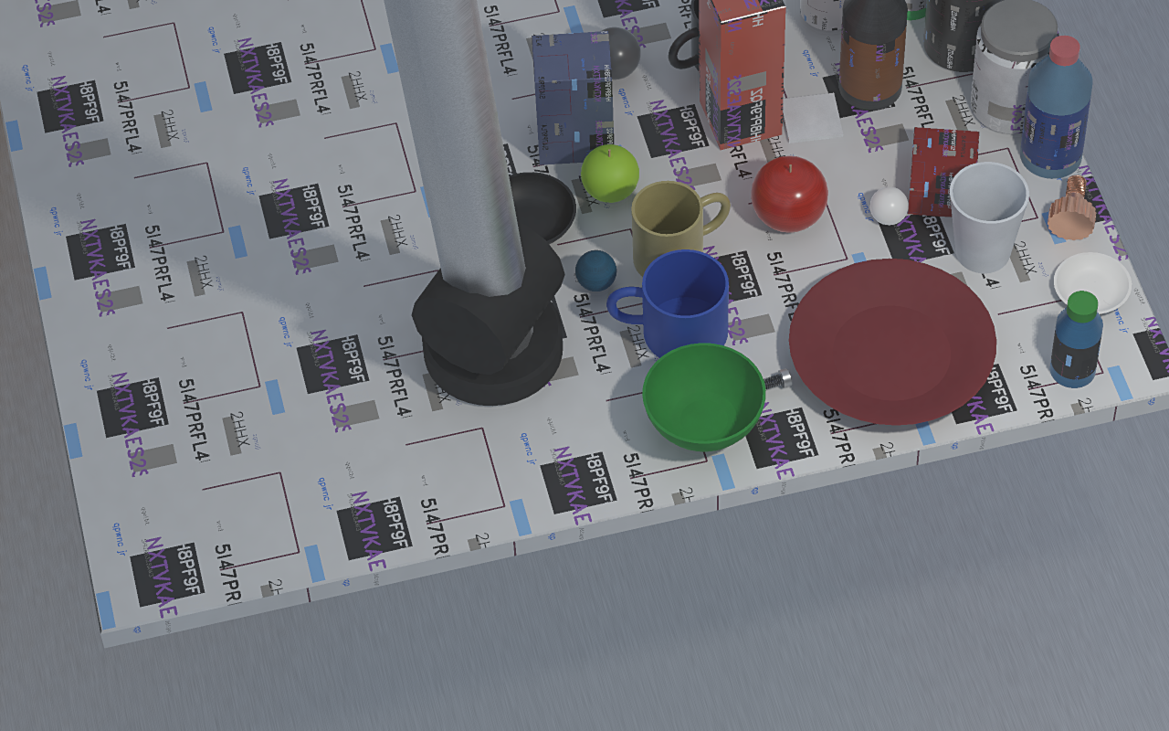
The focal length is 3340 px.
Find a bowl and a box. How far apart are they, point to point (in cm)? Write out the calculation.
Bowl: at (704, 397), depth: about 336.2 cm
Box: at (938, 167), depth: about 348.1 cm
Difference in the image plane: about 34.3 cm
Depth difference = 348.1 - 336.2 = 11.9 cm
Total distance = sqrt(difference in the image plane^2 + depth difference^2) = sqrt(34.3^2 + 11.9^2) = 36.3 cm
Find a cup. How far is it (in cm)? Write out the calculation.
Position in the image: (986, 214)
Edge pixels: (989, 162), (989, 272)
Size in pixels = 272 - 162 = 110 px
Actual size: about 11.4 cm
Distance = focal length * actual size / size in pixels = 3340 * 11.4 / 110 = 346.1 cm
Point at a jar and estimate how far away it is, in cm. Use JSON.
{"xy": [1008, 60], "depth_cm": 346.7}
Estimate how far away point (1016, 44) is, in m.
3.46
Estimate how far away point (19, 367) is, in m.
4.19
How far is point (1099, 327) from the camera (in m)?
3.30
